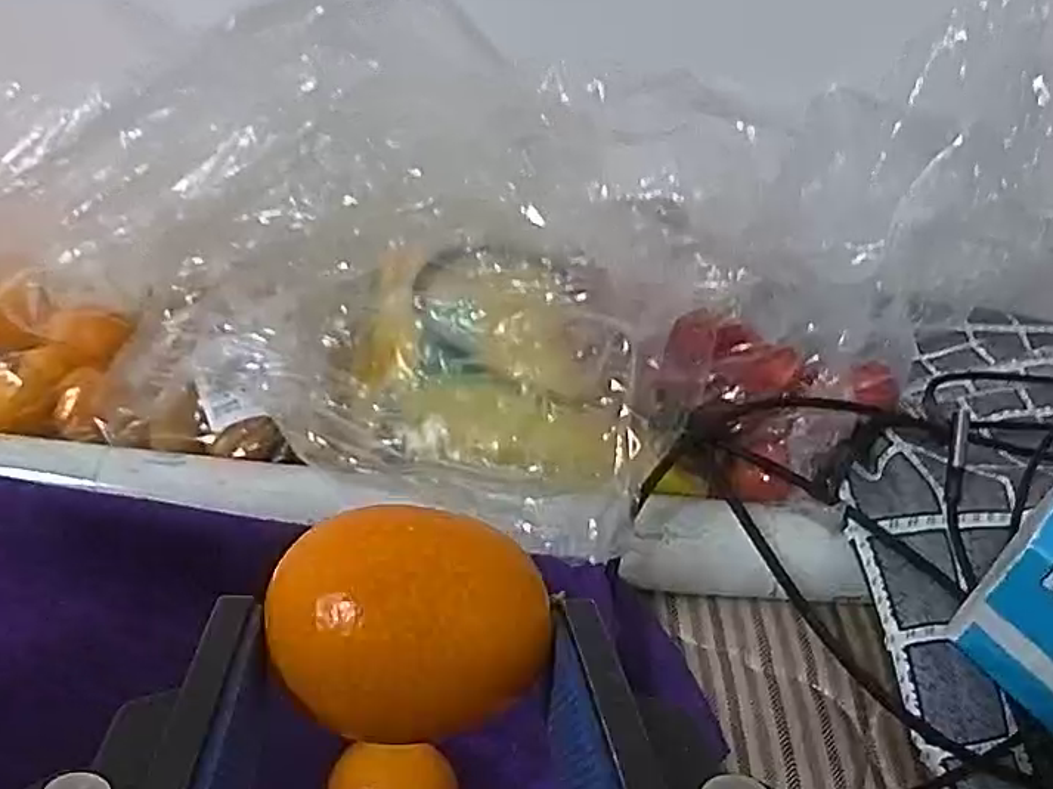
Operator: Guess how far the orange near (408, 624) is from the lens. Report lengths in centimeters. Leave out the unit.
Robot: 10.3
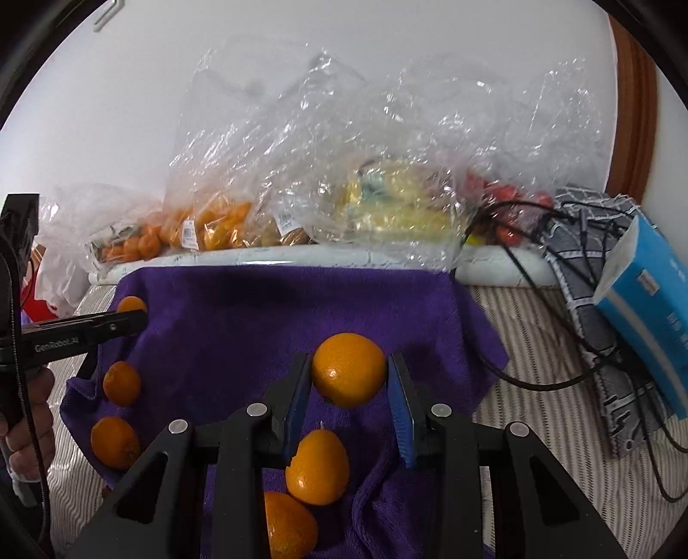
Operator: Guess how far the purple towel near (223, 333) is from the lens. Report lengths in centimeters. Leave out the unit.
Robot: 20.4
